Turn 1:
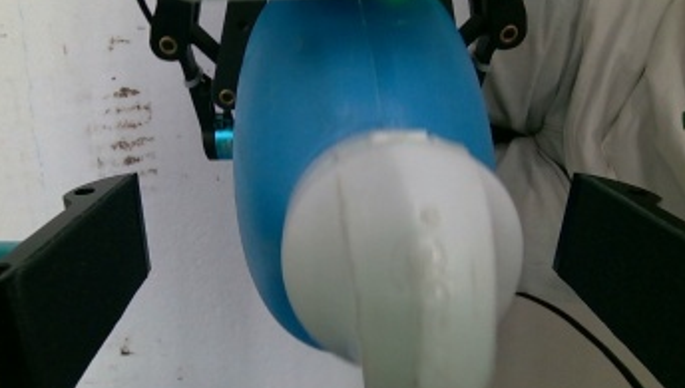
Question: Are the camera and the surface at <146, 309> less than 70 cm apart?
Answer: Yes.

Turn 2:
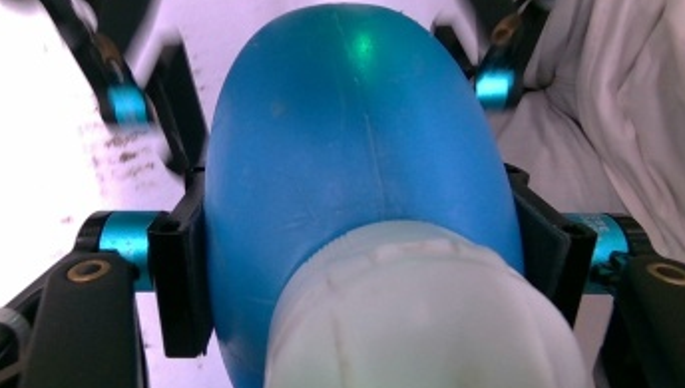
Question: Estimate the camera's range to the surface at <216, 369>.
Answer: Around 31.3 cm.

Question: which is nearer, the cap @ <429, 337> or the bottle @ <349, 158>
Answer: The cap.

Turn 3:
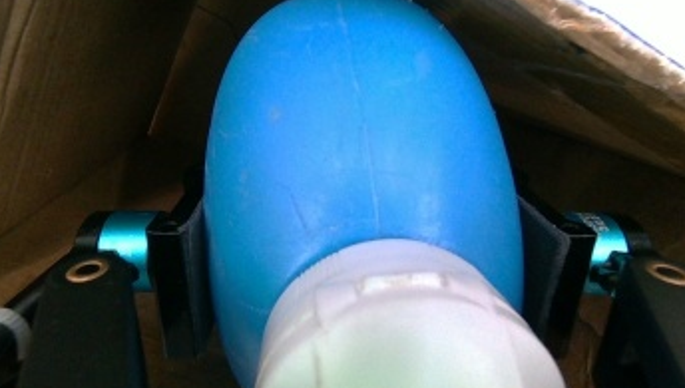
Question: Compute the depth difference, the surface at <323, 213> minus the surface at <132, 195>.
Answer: Around -11.0 cm.

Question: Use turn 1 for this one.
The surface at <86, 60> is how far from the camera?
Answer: Around 27.1 cm.

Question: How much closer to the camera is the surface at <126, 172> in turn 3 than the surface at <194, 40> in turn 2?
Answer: 7.8 cm.

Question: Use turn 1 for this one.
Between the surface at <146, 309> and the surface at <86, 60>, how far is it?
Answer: Around 17.4 cm.

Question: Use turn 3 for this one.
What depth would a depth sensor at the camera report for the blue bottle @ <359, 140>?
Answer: Around 7.4 cm.

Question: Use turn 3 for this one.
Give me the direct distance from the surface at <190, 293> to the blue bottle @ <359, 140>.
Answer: Around 4.3 cm.

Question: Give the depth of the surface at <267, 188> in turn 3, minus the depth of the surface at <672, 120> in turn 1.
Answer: -28.9 cm.

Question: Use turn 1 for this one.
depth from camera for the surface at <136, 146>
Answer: Around 28.2 cm.

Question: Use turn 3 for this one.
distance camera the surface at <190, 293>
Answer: Around 8.1 cm.

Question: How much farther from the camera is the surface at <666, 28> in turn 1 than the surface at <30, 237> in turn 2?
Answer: 10.2 cm.

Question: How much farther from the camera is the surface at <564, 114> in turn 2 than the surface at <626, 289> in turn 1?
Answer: 37.1 cm.

